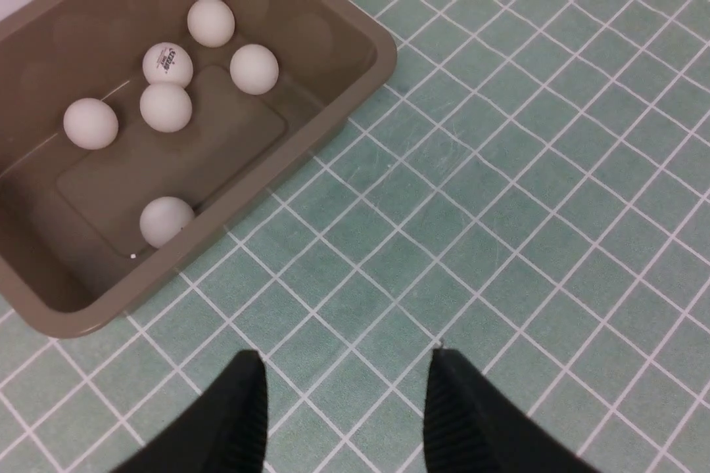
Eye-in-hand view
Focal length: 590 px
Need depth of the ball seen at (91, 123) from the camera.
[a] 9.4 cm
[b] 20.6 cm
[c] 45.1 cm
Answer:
c
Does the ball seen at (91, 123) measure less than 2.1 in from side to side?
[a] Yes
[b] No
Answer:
a
